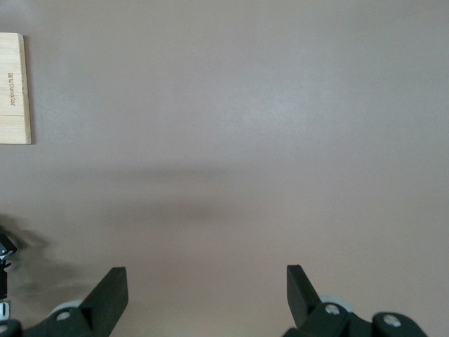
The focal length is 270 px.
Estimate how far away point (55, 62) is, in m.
0.598
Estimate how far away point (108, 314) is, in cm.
12.6
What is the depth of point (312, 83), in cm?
59.0
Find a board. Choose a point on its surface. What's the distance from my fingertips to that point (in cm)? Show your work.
Where the fingertips would meet: at (208, 268), depth: about 16.4 cm
Board: at (13, 87), depth: about 58.7 cm
Forward = object depth - fingertip depth = 58.7 - 16.4 = 42.3 cm
Right of the fingertips: about -45.3 cm
Down from the fingertips: about -23.9 cm
Straight-line distance = sqrt(forward^2 + right^2 + down^2) = sqrt(42.3^2 + (-45.3)^2 + (-23.9)^2) = 66.4 cm
